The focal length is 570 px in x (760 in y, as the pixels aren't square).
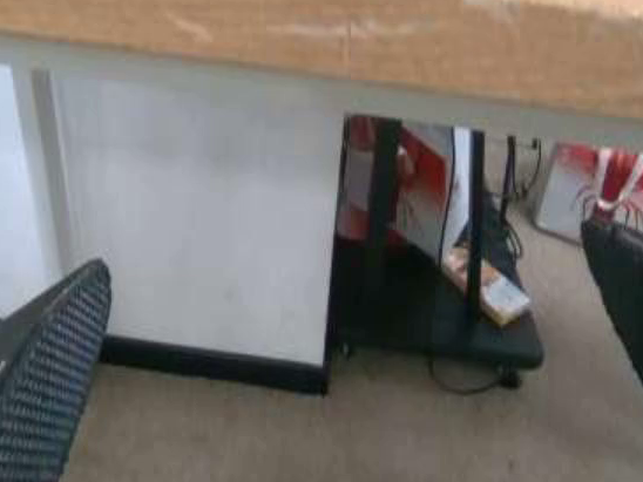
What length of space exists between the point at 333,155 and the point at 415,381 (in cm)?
41.6

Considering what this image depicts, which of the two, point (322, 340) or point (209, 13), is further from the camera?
point (322, 340)

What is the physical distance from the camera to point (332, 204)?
0.908m

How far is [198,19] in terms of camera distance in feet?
0.454

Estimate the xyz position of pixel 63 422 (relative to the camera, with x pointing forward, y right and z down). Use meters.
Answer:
(0.102, -0.046, 0.025)

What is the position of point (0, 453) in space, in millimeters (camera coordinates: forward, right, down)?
(82, -47, 23)

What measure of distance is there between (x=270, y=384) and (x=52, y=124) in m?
0.505

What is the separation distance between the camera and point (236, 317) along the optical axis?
39.53 inches

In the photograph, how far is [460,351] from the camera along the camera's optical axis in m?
1.082

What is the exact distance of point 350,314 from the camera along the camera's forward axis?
1.104 m

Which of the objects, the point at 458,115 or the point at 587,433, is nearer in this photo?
the point at 458,115

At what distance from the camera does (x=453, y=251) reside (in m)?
1.235

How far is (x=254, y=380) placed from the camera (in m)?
1.048

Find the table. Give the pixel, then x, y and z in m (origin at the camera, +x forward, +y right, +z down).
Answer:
[319,39], at (0.139, 0.000, -0.037)

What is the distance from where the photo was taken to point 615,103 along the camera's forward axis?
0.467 feet

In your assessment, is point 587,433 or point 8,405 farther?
point 587,433

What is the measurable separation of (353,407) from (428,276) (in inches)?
11.49

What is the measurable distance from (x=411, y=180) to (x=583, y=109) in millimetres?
980
